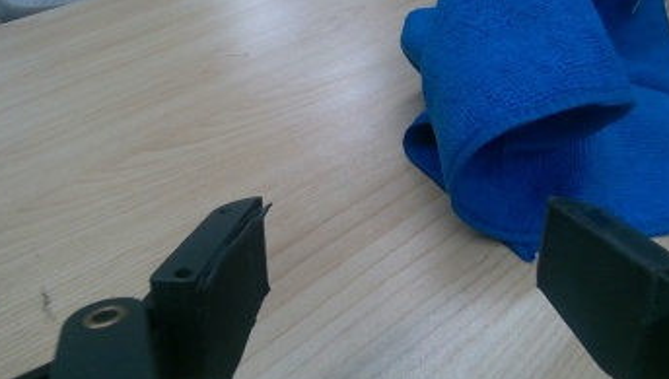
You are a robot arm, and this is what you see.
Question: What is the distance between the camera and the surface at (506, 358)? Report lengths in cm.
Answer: Approximately 13.7 centimeters

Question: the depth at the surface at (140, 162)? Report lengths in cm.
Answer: Approximately 22.4 centimeters

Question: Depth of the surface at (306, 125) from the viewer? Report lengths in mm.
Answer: Approximately 230 millimeters

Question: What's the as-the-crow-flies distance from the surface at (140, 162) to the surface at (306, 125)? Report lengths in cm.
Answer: Approximately 8.7 centimeters

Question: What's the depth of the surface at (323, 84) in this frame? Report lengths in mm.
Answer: Approximately 255 millimeters

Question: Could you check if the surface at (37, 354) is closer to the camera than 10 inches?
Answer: Yes

